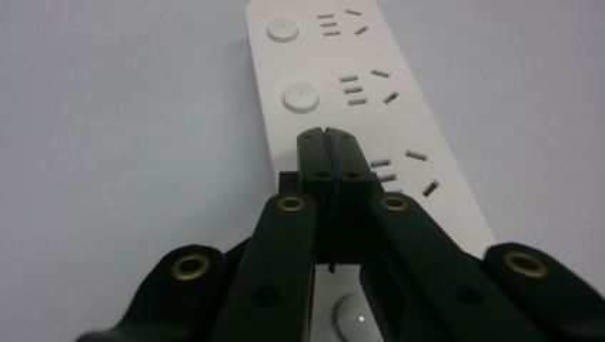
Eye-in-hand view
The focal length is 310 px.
Operator: What's the camera depth reading for point (86, 244)? Answer in centimeters. Answer in JSON.
Robot: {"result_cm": 12.8}
Operator: For this image, determine the depth of point (60, 230). Answer in centimeters. Answer in JSON.
Robot: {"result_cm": 13.1}
Operator: Tell me how far into the scene point (356, 96) sits, measured from the camera. Answer in centimeters. Answer in JSON.
Robot: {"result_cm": 13.1}
Operator: What distance is point (560, 141) from the camera at? Answer in centimeters. Answer in JSON.
Robot: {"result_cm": 15.7}
Operator: Which one is less deep in the scene, point (281, 180) or point (67, 215)? Answer in JSON.
Robot: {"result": "point (281, 180)"}
Operator: Guess how far point (233, 228) is from the lens. Answer in centimeters. Answer in JSON.
Robot: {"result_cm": 13.2}
